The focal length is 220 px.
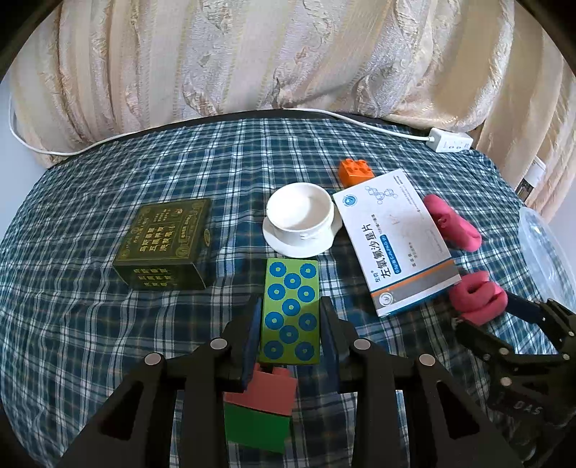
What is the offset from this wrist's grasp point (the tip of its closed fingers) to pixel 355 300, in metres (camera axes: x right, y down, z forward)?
(0.047, 0.005, 0.018)

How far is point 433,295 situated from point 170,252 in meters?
0.170

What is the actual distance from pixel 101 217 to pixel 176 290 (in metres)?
0.161

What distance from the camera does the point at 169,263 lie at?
11.9 centimetres

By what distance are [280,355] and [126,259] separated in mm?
115

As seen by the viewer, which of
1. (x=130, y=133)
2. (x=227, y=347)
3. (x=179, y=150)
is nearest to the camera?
(x=227, y=347)

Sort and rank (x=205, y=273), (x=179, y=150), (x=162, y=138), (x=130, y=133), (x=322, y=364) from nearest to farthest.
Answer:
(x=322, y=364), (x=205, y=273), (x=179, y=150), (x=162, y=138), (x=130, y=133)

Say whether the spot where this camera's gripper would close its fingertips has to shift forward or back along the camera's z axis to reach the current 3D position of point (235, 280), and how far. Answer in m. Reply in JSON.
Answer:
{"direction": "forward", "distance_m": 0.020}

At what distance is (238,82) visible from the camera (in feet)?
1.049

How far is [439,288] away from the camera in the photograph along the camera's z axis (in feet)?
0.377

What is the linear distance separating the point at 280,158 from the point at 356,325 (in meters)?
0.210

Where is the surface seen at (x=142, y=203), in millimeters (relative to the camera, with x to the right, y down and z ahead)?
(-161, -44, 203)

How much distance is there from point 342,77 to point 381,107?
0.097m

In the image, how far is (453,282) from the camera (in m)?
0.112

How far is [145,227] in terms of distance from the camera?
14.0cm

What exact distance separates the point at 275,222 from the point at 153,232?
9.0 cm

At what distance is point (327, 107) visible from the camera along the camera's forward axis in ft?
1.248

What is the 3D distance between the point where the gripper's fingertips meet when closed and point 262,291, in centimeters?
2.4

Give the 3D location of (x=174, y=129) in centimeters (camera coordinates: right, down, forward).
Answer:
(-21.2, -21.2, 33.3)

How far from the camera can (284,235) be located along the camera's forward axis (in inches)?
6.29

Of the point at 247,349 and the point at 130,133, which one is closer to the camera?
the point at 247,349

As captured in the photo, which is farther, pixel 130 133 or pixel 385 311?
pixel 130 133

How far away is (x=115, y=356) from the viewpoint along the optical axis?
0.333 ft

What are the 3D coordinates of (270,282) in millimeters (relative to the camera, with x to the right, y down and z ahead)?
(-10, 21, 120)

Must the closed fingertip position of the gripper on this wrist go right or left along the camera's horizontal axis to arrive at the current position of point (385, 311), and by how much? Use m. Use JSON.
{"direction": "right", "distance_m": 0.061}

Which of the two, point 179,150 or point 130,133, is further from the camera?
point 130,133

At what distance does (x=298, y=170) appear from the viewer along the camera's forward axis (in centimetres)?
24.7
